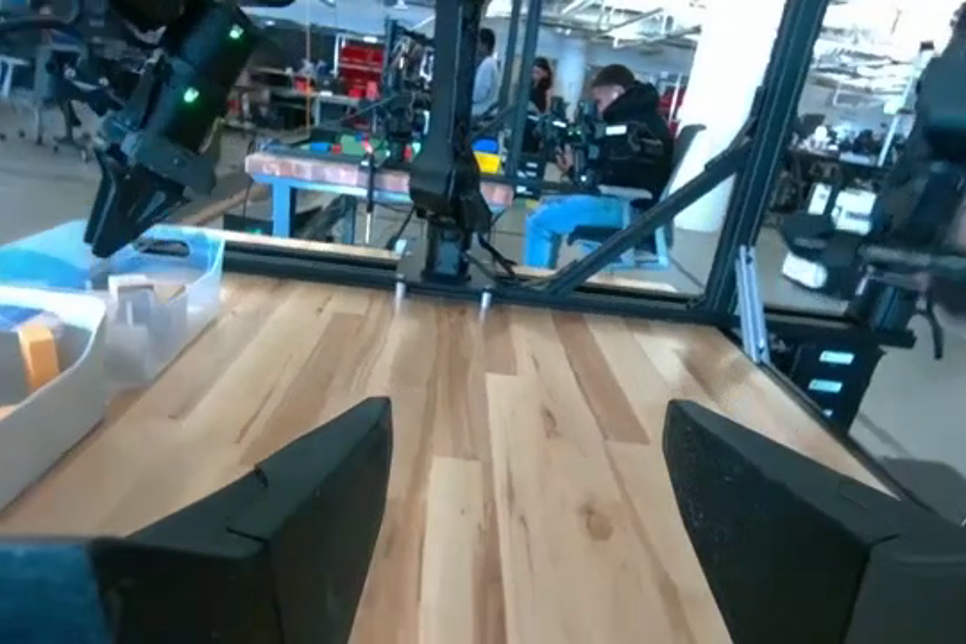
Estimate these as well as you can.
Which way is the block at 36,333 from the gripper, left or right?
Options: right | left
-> left
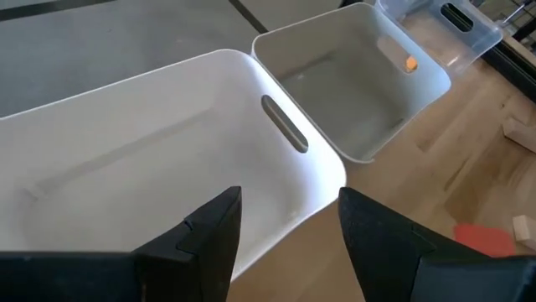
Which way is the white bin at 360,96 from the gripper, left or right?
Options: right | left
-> right
